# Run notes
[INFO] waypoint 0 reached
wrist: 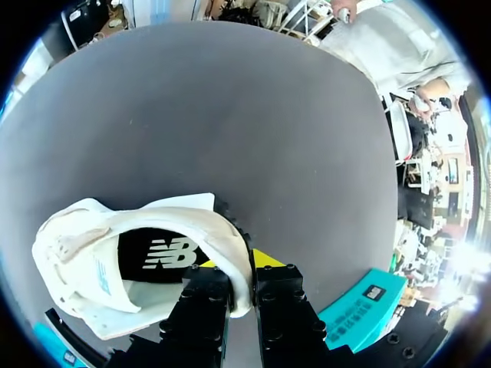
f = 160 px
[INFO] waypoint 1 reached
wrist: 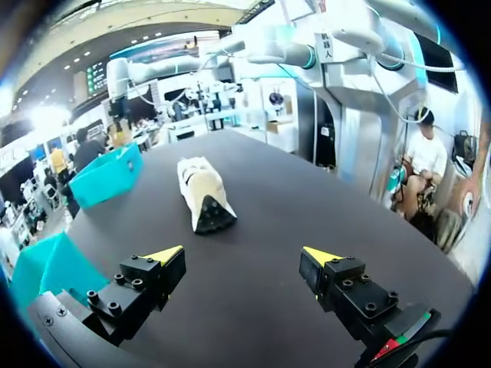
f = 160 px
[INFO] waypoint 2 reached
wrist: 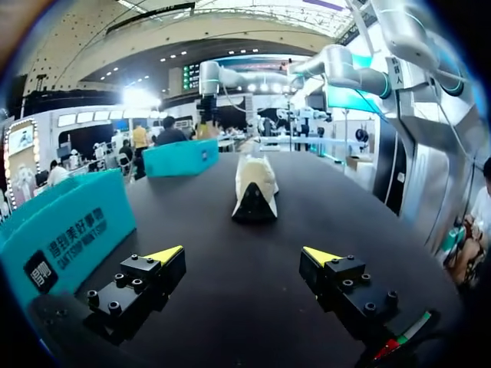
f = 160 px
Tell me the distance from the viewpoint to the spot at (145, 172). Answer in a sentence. The distance from the camera to the spot at (145, 172) is 71.7 centimeters.
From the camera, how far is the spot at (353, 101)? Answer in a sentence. The picture puts the spot at (353, 101) at a depth of 113.1 centimeters.
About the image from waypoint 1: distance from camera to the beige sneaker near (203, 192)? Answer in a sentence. From the look of it, the beige sneaker near (203, 192) is 27.4 centimeters from the camera.
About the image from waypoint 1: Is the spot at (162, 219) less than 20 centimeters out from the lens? No.
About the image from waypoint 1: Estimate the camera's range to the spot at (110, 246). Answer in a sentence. The spot at (110, 246) lies at roughly 28.2 centimeters from the camera.
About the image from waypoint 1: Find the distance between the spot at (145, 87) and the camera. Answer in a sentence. The camera is separated from the spot at (145, 87) by 475.9 centimeters.
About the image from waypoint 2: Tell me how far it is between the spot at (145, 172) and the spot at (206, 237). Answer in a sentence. The straight-line distance between the spot at (145, 172) and the spot at (206, 237) is 63.4 centimeters.
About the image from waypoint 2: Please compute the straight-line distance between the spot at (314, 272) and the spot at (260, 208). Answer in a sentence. From the spot at (314, 272) to the spot at (260, 208) it is 22.7 centimeters.
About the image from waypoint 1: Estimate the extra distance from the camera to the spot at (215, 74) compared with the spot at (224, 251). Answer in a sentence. From the viewpoint, the spot at (215, 74) is farther than the spot at (224, 251) by approximately 468.1 centimeters.
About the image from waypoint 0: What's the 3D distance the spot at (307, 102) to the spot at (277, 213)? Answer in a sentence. In the real scene, the spot at (307, 102) and the spot at (277, 213) are separated by 19.9 centimeters, point to point.
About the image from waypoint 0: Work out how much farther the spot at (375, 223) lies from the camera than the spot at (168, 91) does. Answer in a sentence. Behind the spot at (168, 91), at a greater camera distance, sits the spot at (375, 223), by 15.9 centimeters.
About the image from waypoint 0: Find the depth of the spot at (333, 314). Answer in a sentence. The picture puts the spot at (333, 314) at a depth of 23.7 centimeters.
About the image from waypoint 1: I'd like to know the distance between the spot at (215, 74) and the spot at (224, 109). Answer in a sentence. The spot at (215, 74) and the spot at (224, 109) sit about 300.7 centimeters from each other.
